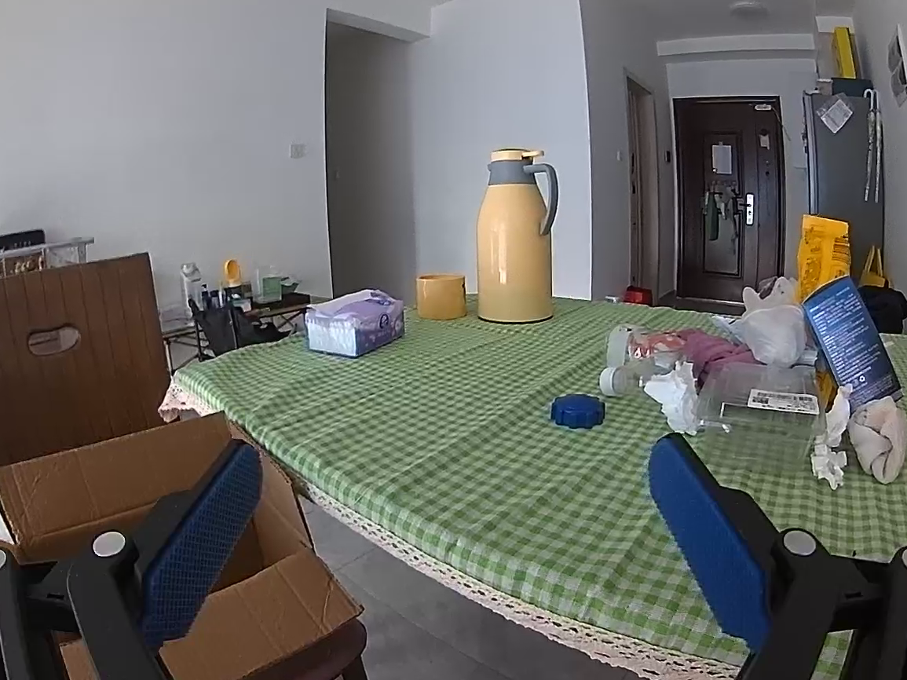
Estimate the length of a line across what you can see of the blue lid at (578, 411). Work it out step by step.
Physical size: about 5.1 cm
Opposite edges: (550, 411), (604, 411)
Apparent size = 604 - 550 = 54 px
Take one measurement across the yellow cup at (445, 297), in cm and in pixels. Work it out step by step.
Physical size: about 8.9 cm
Opposite edges: (417, 297), (465, 297)
Apparent size = 465 - 417 = 48 px
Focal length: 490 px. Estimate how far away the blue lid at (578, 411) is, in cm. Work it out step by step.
Depth = focal length * physical size / apparent size = 490 * 5.1 / 54 = 46.3 cm
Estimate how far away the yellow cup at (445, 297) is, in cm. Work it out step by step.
Depth = focal length * physical size / apparent size = 490 * 8.9 / 48 = 90.9 cm
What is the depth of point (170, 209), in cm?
223.3
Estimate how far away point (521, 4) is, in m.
3.001
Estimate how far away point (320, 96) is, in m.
2.910
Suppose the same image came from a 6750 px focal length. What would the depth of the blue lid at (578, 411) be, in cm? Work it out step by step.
Depth = focal length * physical size / apparent size = 6750 * 5.1 / 54 = 637.5 cm
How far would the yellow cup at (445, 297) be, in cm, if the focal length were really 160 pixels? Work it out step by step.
Depth = focal length * physical size / apparent size = 160 * 8.9 / 48 = 29.7 cm
